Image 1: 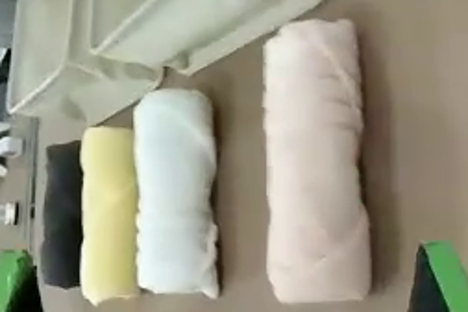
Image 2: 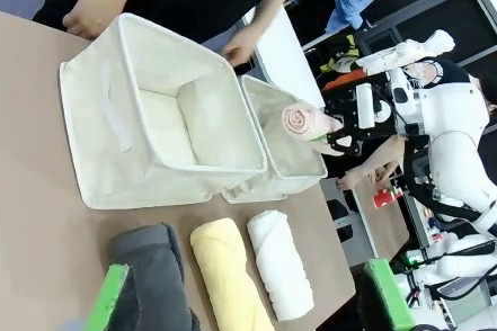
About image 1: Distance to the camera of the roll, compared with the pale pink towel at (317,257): farther.
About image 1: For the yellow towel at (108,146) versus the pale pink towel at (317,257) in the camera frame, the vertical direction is up.
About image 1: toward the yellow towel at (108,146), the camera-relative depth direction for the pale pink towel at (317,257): farther
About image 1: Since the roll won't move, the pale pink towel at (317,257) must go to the left in the image to meet it.
